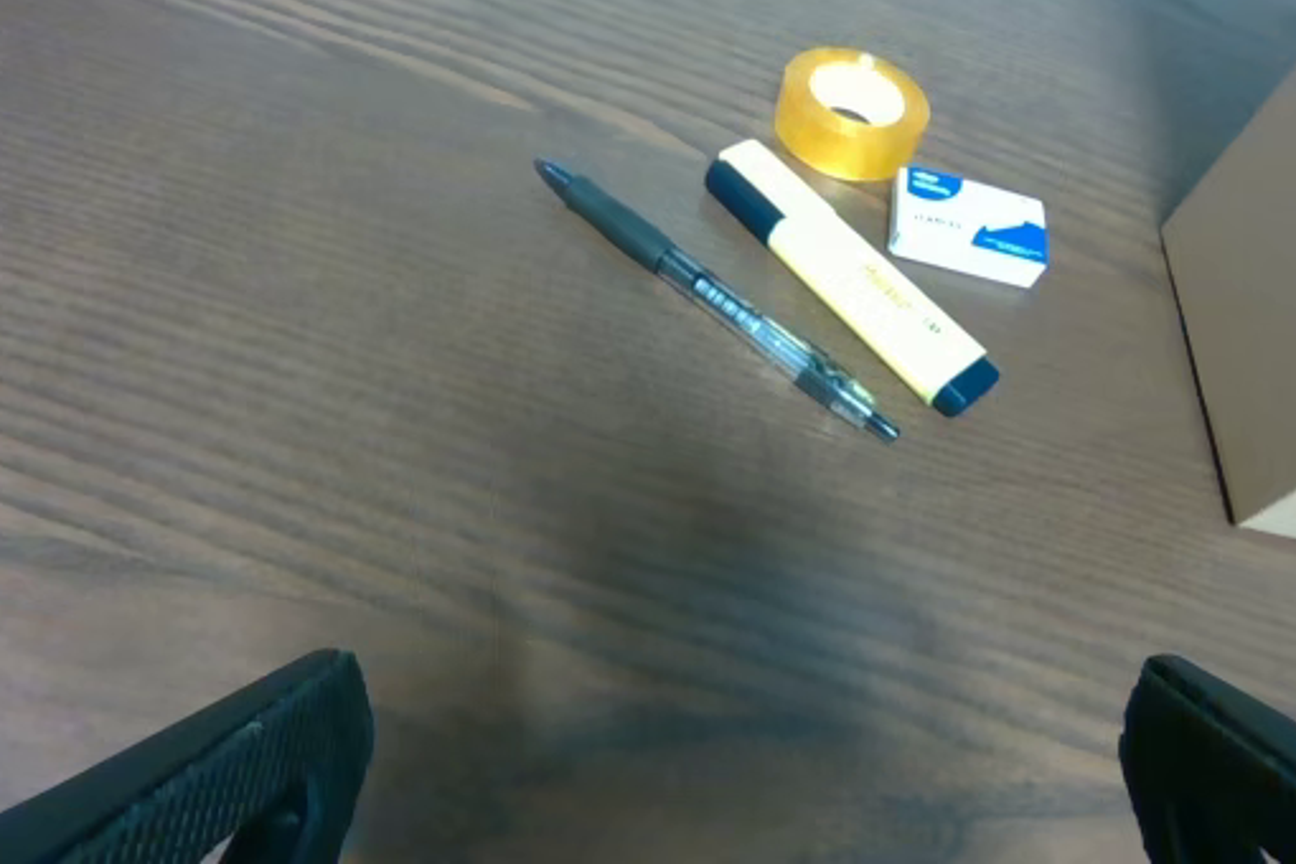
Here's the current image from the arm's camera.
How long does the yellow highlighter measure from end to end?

11.6 cm

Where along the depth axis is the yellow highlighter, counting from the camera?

25.5 cm

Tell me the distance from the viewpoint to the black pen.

25.5 cm

